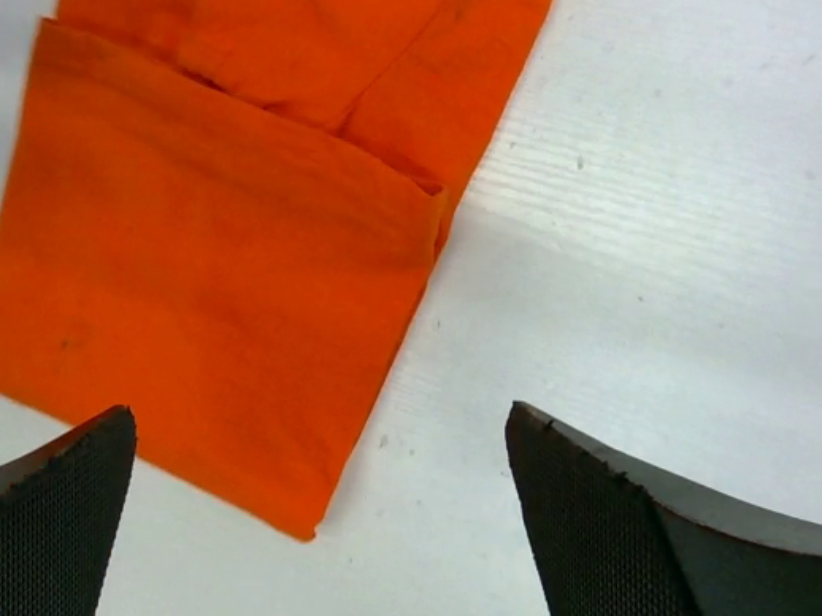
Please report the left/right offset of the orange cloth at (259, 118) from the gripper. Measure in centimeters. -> 2.8 centimeters to the left.
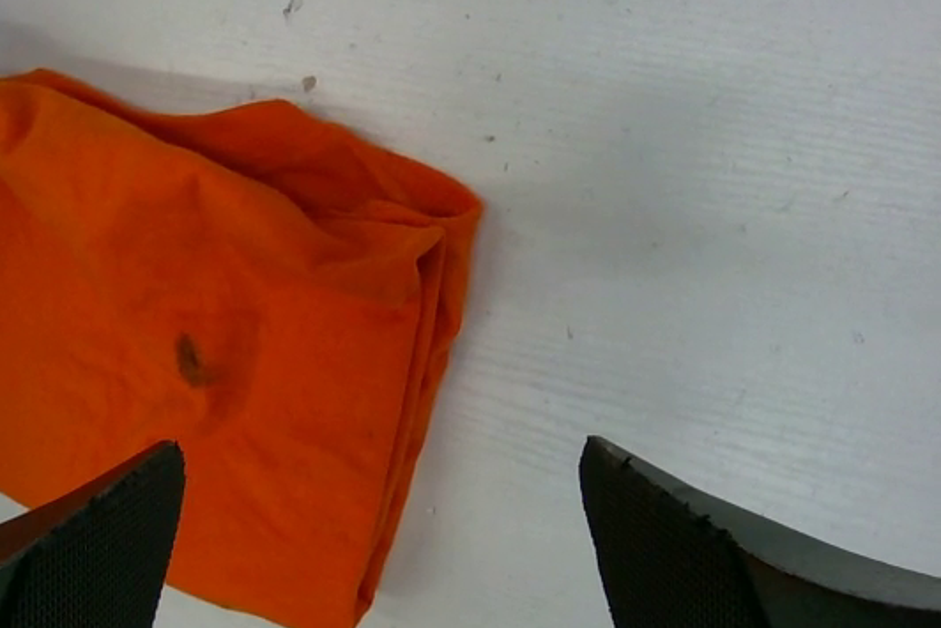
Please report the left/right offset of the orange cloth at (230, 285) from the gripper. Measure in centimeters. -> 5.7 centimeters to the left.
